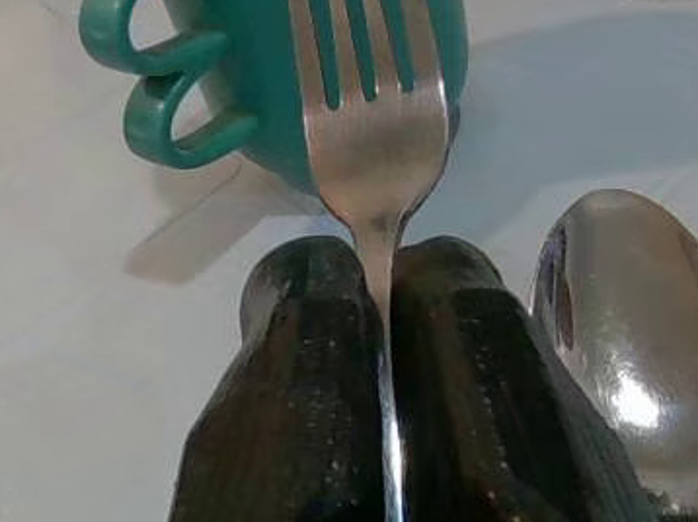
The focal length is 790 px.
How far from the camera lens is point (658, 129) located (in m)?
0.206

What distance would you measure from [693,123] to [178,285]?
13.7 centimetres

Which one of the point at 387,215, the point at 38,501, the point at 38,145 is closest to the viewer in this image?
the point at 387,215

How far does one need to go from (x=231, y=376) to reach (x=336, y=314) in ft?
0.038

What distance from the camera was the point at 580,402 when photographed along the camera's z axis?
70 mm

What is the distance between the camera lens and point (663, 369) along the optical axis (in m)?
0.127

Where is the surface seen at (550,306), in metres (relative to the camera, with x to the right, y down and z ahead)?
(0.035, 0.008, 0.144)

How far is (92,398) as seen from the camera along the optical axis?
0.601ft

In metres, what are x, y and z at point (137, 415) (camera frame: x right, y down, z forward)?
(-0.048, 0.035, 0.176)

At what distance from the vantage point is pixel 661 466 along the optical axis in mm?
119

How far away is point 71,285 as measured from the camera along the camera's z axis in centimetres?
21.8

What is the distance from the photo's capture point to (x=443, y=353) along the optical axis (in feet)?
0.242

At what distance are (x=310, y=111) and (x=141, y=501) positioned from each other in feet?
0.288

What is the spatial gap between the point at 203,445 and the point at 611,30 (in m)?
0.222

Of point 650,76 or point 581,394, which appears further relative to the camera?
point 650,76

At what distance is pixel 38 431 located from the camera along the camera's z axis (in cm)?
17.9

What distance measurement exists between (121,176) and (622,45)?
0.527 ft

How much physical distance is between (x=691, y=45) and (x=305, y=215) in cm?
12.0

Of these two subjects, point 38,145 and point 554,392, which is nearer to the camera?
point 554,392

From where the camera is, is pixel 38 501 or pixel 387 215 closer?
pixel 387 215

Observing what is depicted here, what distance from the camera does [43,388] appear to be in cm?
18.9

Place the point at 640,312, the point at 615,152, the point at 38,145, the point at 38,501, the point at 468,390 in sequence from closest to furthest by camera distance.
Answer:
the point at 468,390 < the point at 640,312 < the point at 38,501 < the point at 615,152 < the point at 38,145

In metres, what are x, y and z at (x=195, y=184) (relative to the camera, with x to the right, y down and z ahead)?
(-0.047, -0.024, 0.241)
